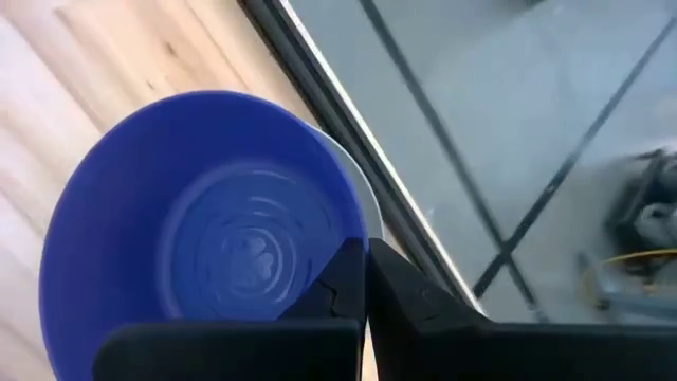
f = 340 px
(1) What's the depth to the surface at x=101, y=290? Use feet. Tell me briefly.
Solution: About 0.4 feet.
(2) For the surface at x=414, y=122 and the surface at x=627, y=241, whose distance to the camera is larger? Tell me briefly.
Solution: The more distant is the surface at x=627, y=241.
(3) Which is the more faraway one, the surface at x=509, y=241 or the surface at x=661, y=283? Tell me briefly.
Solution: The surface at x=661, y=283 is the farther one.
